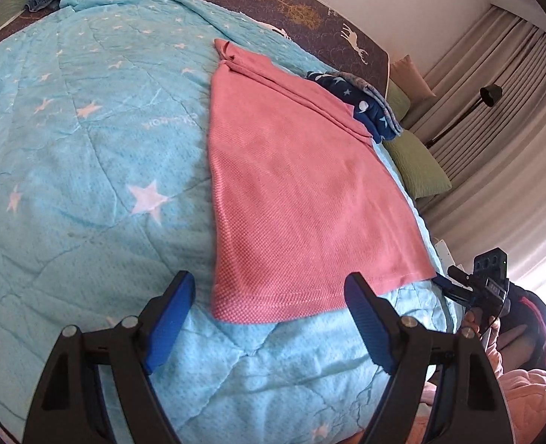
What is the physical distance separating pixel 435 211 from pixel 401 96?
0.791 m

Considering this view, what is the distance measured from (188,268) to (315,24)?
1.297 meters

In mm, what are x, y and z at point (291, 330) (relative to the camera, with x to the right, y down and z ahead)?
(10, 60, 118)

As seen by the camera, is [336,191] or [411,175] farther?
[411,175]

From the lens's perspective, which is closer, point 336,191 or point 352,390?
point 352,390

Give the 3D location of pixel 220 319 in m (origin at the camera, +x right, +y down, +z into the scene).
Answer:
(-0.024, 0.045, 0.098)

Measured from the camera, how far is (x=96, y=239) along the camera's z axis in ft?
0.291

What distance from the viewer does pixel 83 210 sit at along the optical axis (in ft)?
0.300

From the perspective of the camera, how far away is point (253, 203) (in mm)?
149

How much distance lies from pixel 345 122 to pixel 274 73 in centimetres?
17.0

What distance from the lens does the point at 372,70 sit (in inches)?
41.15

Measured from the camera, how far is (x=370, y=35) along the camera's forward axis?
3.370 ft

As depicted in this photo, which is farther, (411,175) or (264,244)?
(411,175)

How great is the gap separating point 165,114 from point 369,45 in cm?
148.0

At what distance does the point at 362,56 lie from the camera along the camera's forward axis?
0.999 m

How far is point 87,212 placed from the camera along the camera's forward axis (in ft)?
0.302

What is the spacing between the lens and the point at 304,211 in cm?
17.4

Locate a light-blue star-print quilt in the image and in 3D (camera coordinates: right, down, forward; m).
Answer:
(91, 174), at (-0.107, -0.028, 0.104)
